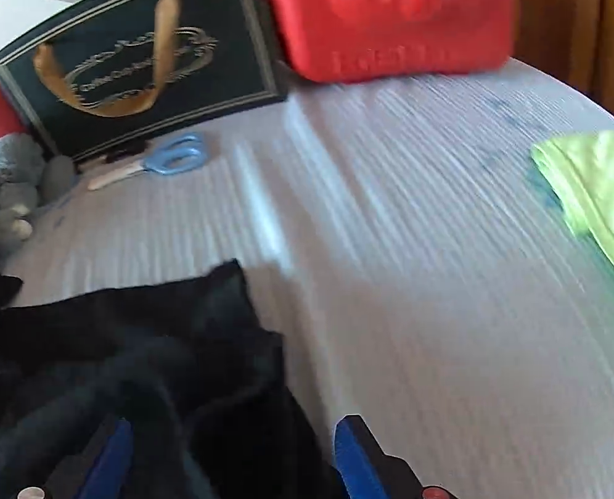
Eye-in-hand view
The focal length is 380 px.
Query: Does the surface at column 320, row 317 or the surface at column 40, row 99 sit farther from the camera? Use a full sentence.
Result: In this photo, of the surface at column 320, row 317 and the surface at column 40, row 99, the more distant one is the surface at column 40, row 99.
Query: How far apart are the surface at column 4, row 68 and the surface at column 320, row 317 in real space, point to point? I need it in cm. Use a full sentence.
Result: Measured in 3D, the distance from the surface at column 4, row 68 to the surface at column 320, row 317 is 39.3 cm.
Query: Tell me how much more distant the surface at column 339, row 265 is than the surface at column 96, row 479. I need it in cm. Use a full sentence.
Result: The surface at column 339, row 265 is farther from the camera than the surface at column 96, row 479 by 18.3 cm.
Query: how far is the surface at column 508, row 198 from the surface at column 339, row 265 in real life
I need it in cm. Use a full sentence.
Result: The vector from the surface at column 339, row 265 to the surface at column 508, row 198 has a length of 15.7 cm.
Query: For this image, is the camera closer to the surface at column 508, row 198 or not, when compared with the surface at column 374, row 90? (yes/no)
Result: Yes
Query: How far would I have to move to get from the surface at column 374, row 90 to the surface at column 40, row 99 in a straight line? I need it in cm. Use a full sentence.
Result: Measured in 3D, the distance from the surface at column 374, row 90 to the surface at column 40, row 99 is 36.0 cm.
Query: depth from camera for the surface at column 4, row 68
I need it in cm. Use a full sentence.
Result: Along the camera's viewing axis, the surface at column 4, row 68 is 27.0 cm out.
